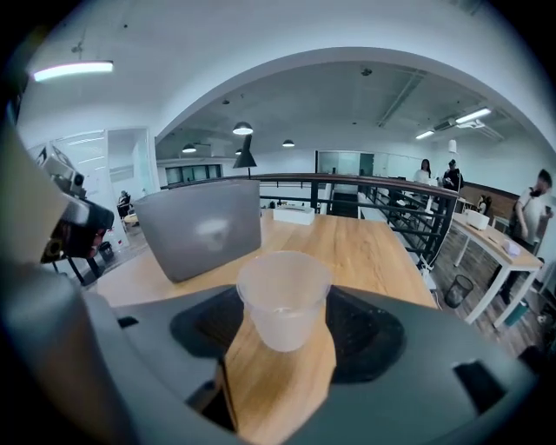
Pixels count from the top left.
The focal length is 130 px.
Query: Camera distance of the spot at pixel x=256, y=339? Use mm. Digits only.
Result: 188
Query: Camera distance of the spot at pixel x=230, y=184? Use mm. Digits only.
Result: 324
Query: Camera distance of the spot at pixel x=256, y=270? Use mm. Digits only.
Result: 106
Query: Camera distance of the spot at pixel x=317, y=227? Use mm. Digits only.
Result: 637
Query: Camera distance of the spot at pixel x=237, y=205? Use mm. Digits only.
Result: 358
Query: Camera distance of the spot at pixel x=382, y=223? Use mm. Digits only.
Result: 644
